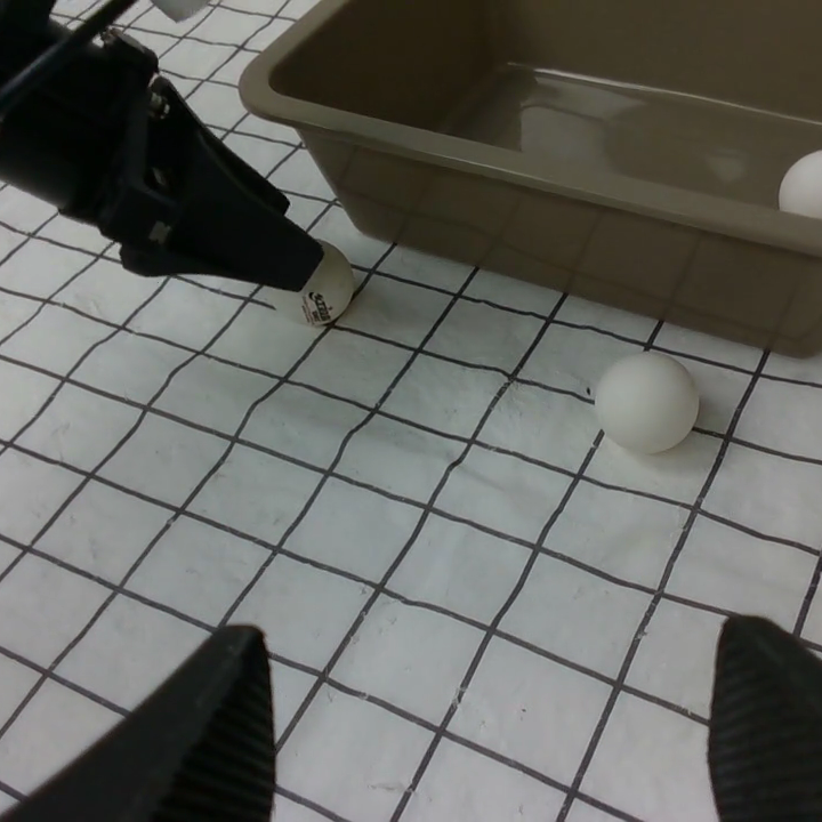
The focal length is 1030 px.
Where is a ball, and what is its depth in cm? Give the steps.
Pixel: (647, 401)
Edge pixels: (601, 426), (694, 380)
Apparent size = √((694 - 601)² + (426 - 380)²) = 104 px
Actual size ≈ 4.0 cm
Distance from the camera = focal length × actual size / apparent size = 1030 × 4.0 / 104 = 39.6 cm
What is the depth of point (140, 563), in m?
0.413
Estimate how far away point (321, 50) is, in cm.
50.1
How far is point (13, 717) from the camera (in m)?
0.375
